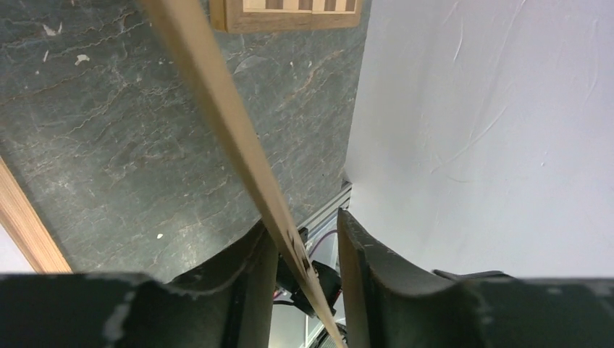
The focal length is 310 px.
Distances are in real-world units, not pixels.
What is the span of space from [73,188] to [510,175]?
0.676 metres

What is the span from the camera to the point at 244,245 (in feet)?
0.315

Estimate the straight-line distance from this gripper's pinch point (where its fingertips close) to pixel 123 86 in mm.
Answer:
226

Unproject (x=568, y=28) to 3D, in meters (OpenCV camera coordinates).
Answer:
(0.392, -0.225, 0.476)

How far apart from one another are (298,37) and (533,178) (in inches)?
19.54

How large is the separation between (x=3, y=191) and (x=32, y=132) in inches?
1.83

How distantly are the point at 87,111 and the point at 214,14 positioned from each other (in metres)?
0.151

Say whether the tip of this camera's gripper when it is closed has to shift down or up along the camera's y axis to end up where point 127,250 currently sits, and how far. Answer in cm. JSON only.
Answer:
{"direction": "down", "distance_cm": 6.2}

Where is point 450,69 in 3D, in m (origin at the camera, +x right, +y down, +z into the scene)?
(0.261, -0.200, 0.588)

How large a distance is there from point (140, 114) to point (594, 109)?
645mm

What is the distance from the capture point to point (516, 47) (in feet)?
1.705

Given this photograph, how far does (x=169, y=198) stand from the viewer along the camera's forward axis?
1.172 ft

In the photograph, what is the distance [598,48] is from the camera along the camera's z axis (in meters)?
0.466

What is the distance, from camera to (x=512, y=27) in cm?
51.3

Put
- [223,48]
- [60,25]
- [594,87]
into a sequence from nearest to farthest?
1. [60,25]
2. [223,48]
3. [594,87]

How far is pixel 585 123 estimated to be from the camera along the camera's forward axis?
508mm

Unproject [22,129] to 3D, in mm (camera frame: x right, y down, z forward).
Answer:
(-210, -33, 225)

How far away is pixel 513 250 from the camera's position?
65.3 cm

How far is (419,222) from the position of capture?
2.479 feet

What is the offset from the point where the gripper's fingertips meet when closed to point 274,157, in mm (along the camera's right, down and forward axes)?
(-58, -47, 352)

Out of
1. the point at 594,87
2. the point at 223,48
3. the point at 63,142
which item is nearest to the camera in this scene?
the point at 63,142

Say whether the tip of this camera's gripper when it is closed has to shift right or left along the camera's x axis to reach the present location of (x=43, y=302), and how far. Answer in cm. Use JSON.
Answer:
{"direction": "left", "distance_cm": 2.5}

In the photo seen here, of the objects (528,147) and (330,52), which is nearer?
(330,52)

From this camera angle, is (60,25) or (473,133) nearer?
(60,25)

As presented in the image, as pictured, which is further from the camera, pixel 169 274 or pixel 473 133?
pixel 473 133

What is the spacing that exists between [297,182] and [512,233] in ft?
1.486

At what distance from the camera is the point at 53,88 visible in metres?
0.232
